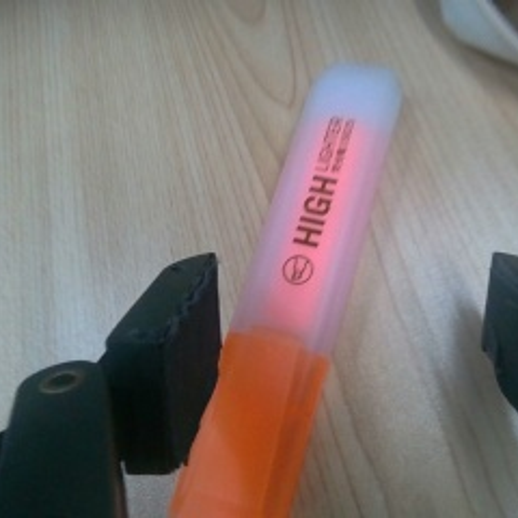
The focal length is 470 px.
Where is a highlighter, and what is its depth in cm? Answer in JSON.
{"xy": [238, 480], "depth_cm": 9.3}
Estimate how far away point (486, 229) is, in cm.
12.1
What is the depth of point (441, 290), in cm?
11.6
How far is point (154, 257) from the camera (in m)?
0.129
